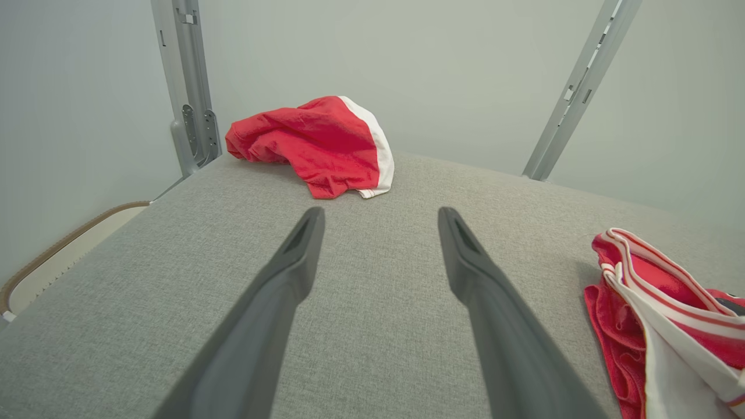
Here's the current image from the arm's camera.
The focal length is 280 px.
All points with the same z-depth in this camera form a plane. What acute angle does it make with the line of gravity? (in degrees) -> 41°
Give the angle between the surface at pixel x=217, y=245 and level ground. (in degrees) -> 0°
